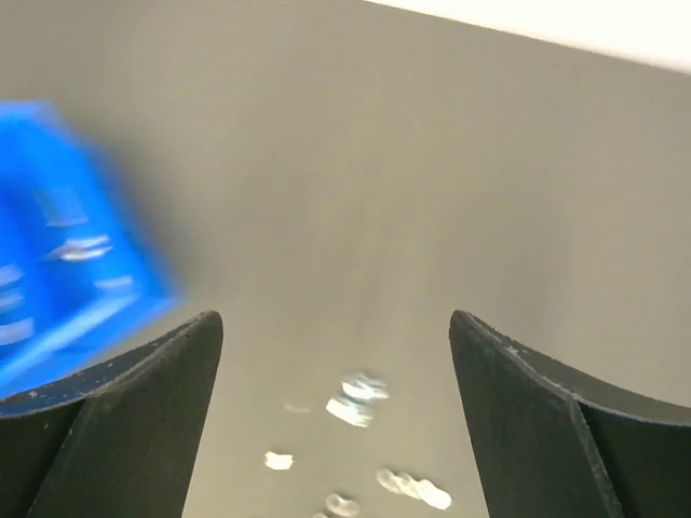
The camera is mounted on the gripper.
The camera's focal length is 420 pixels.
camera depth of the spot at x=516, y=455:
3.6 in
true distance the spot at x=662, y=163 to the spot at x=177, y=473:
17.2 in
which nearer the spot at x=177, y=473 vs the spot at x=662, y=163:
the spot at x=177, y=473
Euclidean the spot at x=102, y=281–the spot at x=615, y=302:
17.7 in
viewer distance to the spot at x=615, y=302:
13.9 in
